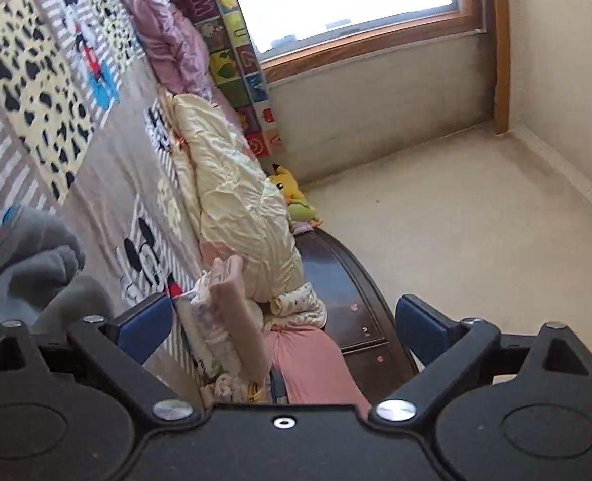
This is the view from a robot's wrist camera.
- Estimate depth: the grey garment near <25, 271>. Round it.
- The camera is 1 foot from the grey garment near <25, 271>.
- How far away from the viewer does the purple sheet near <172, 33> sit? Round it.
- I'd estimate 4 feet.
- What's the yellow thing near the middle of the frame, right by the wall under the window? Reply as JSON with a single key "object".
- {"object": "Pikachu plush toy"}
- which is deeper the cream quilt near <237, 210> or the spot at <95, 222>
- The cream quilt near <237, 210> is further away.
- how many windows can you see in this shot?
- There is one window, partly in view at the top.
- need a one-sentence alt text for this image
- Wrist-camera view of a robot gripper over a bed with a cartoon-print blanket and piled clothes and bedding, beside a bare beige floor and a window.
